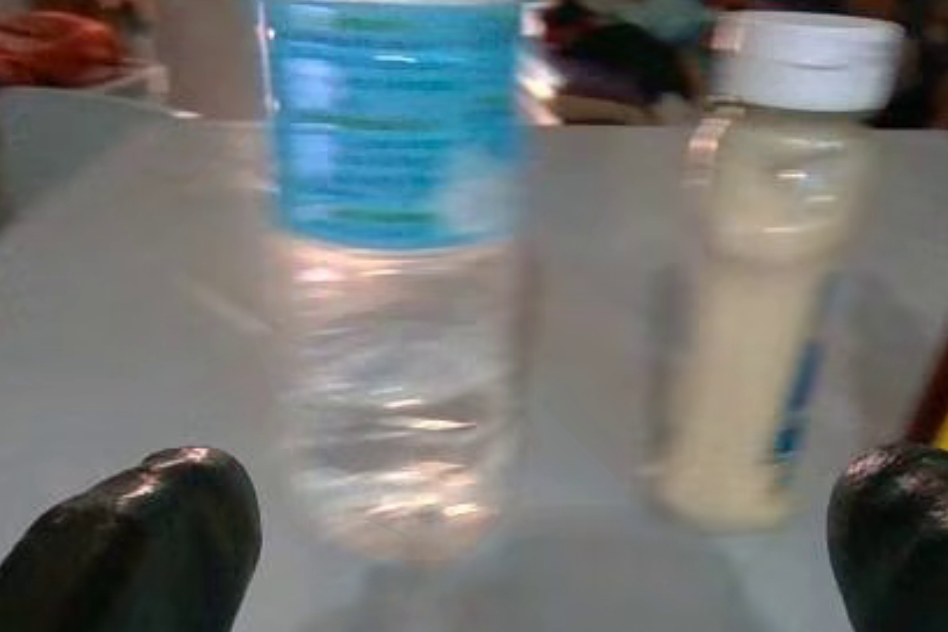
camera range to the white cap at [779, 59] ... 0.22 meters
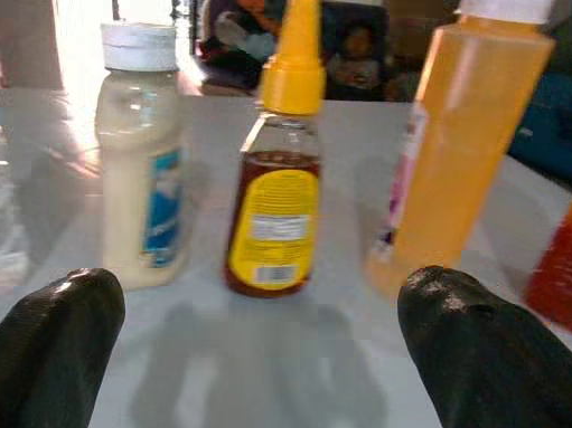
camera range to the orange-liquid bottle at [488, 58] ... 0.21 meters
